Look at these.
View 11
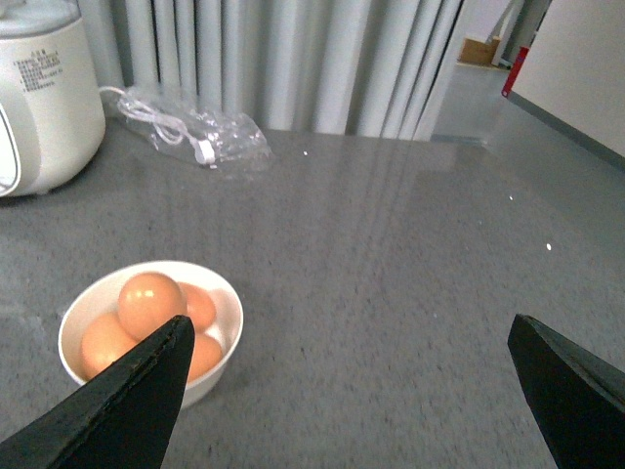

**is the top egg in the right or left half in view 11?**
Left

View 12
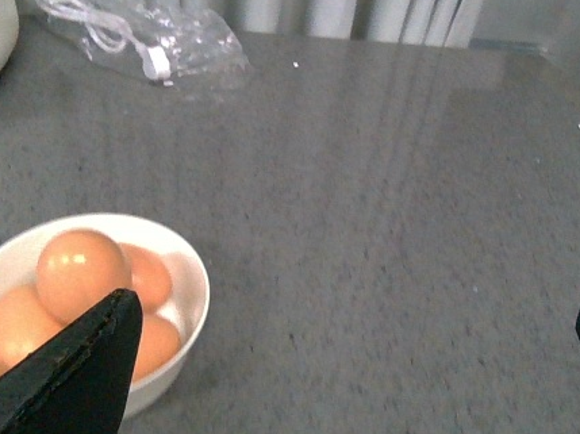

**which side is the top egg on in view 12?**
Left

